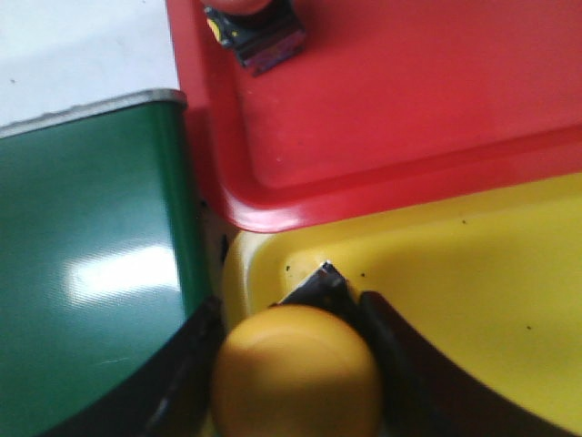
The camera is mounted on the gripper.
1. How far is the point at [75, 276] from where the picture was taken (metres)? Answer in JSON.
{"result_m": 0.178}
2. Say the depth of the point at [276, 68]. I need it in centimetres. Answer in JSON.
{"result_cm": 24.3}
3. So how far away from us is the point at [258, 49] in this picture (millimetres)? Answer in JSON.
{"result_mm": 216}
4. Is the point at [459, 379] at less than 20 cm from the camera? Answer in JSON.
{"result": true}
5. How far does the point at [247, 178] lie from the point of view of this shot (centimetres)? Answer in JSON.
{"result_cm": 22.7}
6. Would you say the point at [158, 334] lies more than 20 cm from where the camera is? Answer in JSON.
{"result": false}
